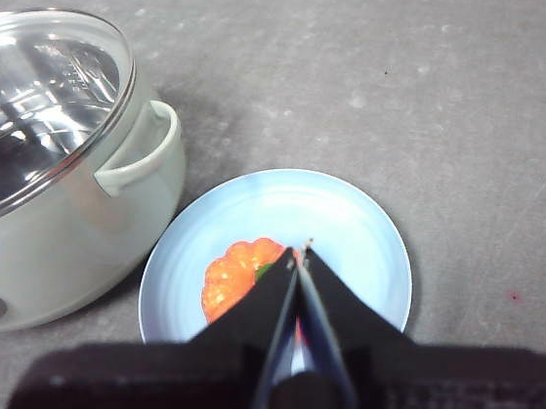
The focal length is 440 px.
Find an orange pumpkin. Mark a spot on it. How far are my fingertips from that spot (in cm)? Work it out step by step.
Where the fingertips would meet: at (298, 258), depth ≈ 13.4 cm
Orange pumpkin: at (231, 274), depth ≈ 29.5 cm
Forward = object depth − fingertip depth = 29.5 − 13.4 = 16.1 cm
Right of the fingertips ≈ -4.5 cm
Down from the fingertips ≈ 4.2 cm
Total distance = √(forward² + right² + down²) = √(16.1² + (-4.5)² + 4.2²) = 17.2 cm
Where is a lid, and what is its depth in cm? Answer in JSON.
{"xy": [58, 67], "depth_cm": 40.4}
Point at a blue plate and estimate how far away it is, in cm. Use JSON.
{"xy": [289, 206], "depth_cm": 39.1}
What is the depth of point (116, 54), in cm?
34.7
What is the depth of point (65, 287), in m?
0.304
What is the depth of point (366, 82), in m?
0.493
